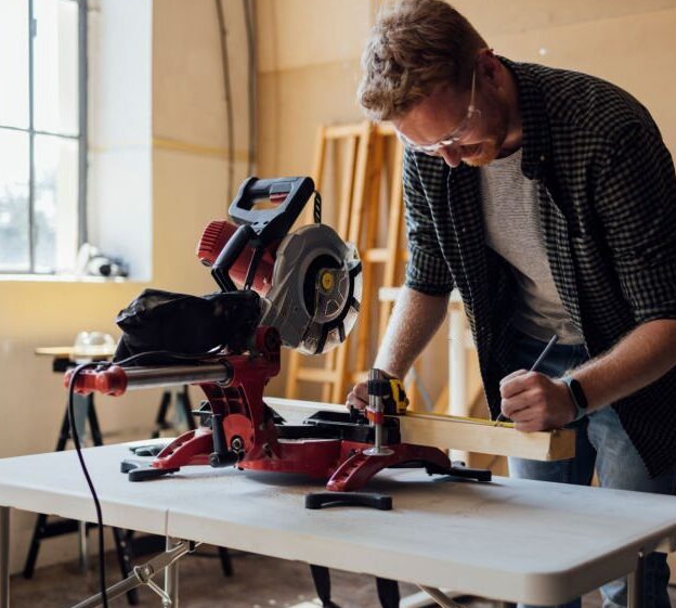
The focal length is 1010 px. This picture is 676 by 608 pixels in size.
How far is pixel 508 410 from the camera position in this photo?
4.39 feet

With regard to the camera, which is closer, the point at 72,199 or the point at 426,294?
the point at 426,294

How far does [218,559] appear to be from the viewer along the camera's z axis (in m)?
3.79

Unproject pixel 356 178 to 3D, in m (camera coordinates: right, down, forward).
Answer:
(0.07, -0.49, 3.92)

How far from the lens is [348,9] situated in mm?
4073

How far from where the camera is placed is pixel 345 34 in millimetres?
4089

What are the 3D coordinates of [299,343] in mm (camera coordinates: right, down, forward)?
(-59, 60, 1554)

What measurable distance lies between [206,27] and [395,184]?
1084 mm

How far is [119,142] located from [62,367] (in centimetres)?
108

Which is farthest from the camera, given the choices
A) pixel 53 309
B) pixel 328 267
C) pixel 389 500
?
pixel 53 309

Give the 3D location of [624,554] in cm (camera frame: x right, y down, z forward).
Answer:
(33, 29, 115)

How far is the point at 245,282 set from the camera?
152 cm

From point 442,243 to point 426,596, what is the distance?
1785 millimetres

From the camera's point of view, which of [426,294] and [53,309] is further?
[53,309]

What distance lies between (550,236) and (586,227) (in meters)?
0.08

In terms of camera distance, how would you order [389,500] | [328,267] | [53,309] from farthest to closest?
[53,309] > [328,267] > [389,500]

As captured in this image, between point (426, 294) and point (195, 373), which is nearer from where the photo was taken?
point (195, 373)

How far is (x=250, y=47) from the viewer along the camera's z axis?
14.4ft

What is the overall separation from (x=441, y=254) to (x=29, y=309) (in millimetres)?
2192

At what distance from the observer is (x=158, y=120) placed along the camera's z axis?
157 inches

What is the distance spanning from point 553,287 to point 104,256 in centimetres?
276

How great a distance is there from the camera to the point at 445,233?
1.71 m

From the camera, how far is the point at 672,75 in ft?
10.7
